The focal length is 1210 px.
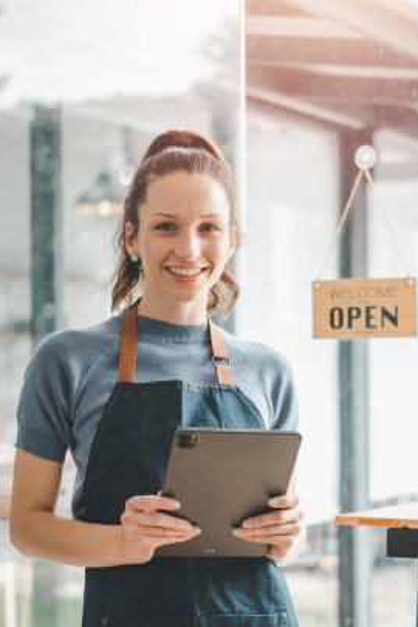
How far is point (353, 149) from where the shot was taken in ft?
12.4

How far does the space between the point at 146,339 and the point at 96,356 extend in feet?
0.29

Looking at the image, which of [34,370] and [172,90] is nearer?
[34,370]

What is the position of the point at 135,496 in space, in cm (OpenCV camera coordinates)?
(-10, 24, 162)

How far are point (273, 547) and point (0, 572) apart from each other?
1532 mm

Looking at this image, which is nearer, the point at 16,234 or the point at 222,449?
the point at 222,449

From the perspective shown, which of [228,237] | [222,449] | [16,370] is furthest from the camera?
[16,370]

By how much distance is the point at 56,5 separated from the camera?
3.26 m

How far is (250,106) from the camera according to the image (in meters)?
4.13

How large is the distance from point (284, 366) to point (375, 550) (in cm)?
223

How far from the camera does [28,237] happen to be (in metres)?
3.16

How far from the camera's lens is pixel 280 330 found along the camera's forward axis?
4076 millimetres

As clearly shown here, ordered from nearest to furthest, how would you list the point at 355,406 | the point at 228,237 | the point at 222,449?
the point at 222,449 → the point at 228,237 → the point at 355,406

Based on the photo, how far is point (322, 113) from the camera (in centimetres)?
396

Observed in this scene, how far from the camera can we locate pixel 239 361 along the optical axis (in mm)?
1828

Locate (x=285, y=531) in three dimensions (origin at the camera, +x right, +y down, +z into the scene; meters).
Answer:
(0.10, 0.29, 1.61)

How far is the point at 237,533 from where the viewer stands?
1597 millimetres

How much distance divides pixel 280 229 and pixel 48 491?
265cm

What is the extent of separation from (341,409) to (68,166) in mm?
1241

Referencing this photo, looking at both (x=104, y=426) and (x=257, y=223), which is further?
(x=257, y=223)

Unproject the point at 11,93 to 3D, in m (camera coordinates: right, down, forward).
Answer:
(-0.51, -0.57, 3.14)

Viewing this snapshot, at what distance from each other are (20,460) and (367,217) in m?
2.22

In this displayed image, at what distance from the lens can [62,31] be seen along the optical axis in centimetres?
327
